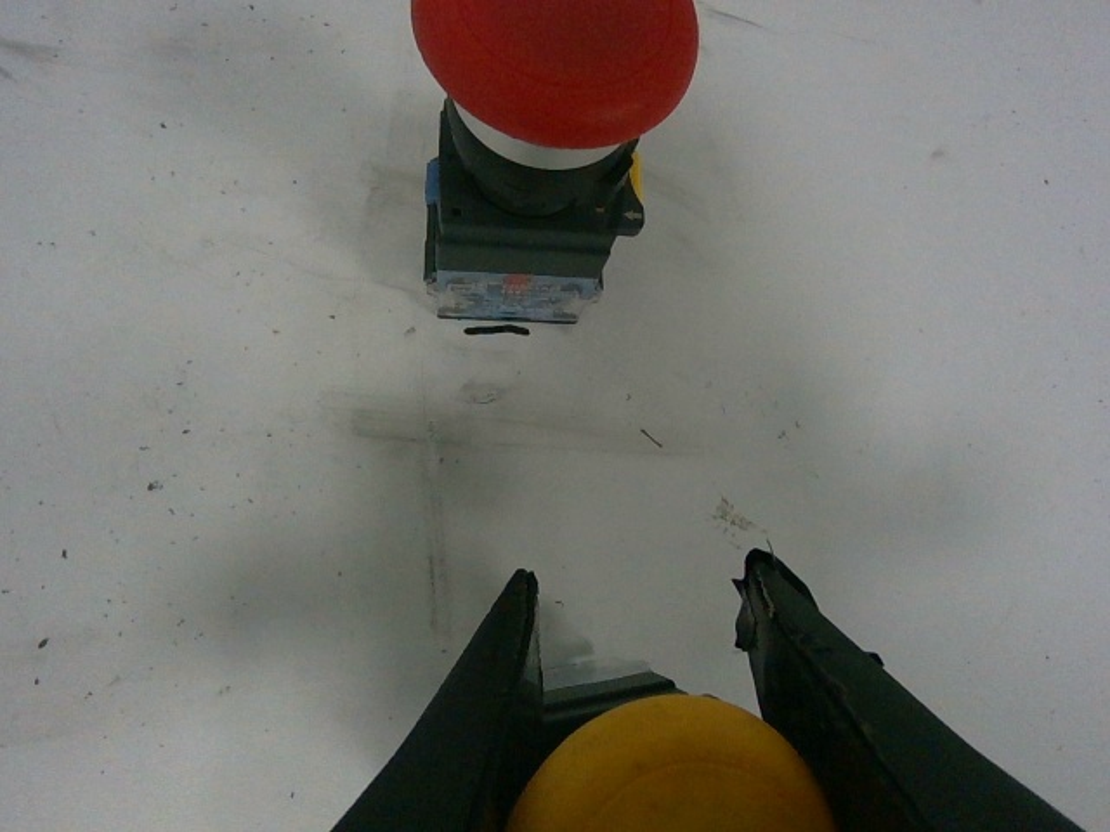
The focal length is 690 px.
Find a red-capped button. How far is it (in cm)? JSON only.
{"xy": [561, 73], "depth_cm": 8.7}
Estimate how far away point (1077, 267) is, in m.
0.191
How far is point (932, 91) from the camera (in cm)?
19.7
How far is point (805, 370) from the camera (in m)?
0.169
